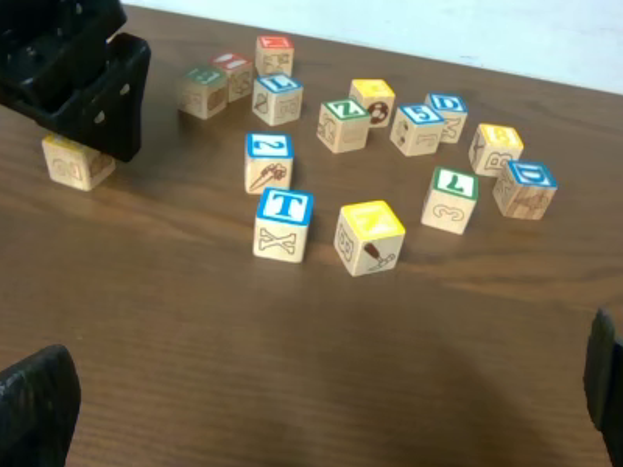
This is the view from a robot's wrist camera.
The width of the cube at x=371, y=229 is 4.2 centimetres.
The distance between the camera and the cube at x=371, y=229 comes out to 28.4 centimetres.
